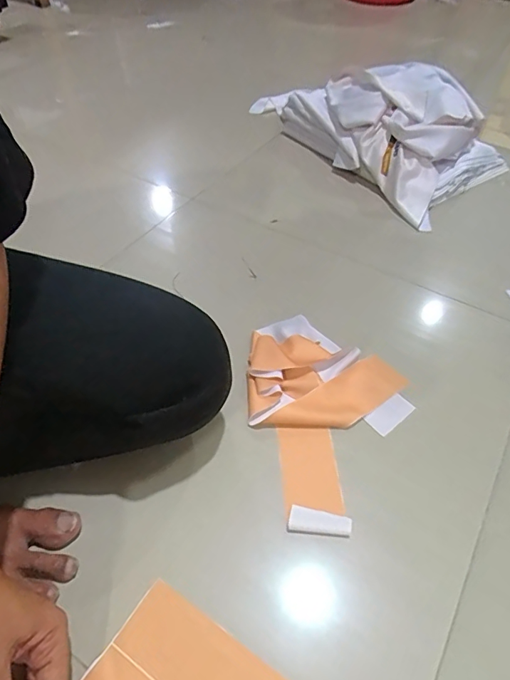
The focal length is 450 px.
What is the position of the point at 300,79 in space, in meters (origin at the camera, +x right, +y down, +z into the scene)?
(0.158, -0.895, 1.565)

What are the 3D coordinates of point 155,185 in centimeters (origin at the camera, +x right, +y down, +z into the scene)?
(-47.9, -74.5, 220.0)

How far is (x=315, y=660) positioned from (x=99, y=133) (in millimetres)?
2185

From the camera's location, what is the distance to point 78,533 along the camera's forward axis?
0.440m

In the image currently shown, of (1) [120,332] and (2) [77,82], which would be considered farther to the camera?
(2) [77,82]

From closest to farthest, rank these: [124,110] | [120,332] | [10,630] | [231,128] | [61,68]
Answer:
[10,630]
[120,332]
[61,68]
[231,128]
[124,110]

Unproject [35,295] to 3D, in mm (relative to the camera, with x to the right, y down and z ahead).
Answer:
(-191, -39, 398)

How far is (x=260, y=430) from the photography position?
0.522m

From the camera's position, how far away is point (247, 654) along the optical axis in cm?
38.1

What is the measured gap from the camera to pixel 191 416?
434 mm

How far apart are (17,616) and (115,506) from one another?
14.2 cm

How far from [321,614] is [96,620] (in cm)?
24.6

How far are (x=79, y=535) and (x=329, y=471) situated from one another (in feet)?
0.864

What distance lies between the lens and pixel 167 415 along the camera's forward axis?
0.411 metres

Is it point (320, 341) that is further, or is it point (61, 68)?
point (61, 68)

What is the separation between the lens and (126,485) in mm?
482

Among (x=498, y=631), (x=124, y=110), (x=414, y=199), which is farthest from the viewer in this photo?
(x=124, y=110)

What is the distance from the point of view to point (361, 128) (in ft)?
2.747

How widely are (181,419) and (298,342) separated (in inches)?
8.45

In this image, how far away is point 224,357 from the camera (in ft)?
1.495

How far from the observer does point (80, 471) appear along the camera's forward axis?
1.623 ft

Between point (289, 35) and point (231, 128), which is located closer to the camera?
point (289, 35)

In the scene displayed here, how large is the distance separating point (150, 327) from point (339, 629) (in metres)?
0.385
